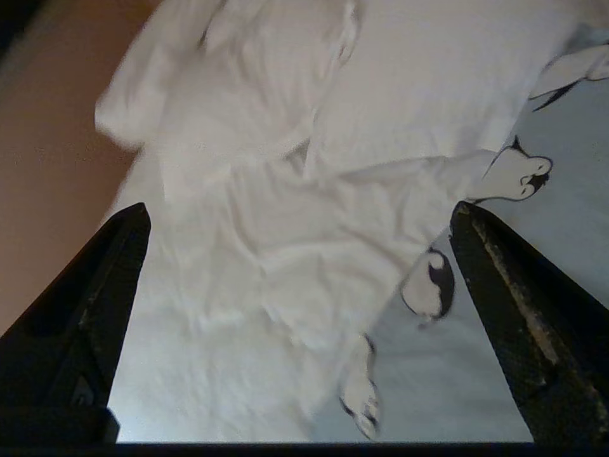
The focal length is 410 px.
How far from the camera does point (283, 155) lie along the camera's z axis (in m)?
0.878

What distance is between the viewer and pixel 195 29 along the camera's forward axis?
117.9cm

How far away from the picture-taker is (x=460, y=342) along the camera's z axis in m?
0.303

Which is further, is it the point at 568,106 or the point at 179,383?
the point at 179,383

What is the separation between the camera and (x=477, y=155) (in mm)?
602

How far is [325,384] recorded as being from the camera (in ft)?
1.842

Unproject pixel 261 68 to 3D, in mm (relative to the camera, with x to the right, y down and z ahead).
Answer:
(-91, -330, 841)

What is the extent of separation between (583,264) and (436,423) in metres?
0.140

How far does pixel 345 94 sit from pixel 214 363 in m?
0.499

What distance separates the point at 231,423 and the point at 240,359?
99 mm

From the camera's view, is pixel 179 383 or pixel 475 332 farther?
pixel 179 383

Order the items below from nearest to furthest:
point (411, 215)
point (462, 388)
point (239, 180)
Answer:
point (462, 388), point (411, 215), point (239, 180)

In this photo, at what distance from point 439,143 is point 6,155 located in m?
2.009

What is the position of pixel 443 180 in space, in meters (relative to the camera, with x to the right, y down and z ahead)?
(0.201, -0.071, 0.620)

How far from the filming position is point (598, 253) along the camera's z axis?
263 millimetres

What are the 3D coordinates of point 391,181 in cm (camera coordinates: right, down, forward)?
(13.8, -7.6, 67.4)

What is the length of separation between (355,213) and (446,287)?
0.354 meters

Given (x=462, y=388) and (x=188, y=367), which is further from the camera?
(x=188, y=367)

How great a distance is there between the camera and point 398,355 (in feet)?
1.149

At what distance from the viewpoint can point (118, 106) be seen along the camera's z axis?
136.7 centimetres

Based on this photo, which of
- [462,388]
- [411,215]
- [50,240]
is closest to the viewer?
[462,388]

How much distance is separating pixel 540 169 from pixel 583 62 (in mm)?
123

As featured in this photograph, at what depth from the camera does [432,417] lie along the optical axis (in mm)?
292
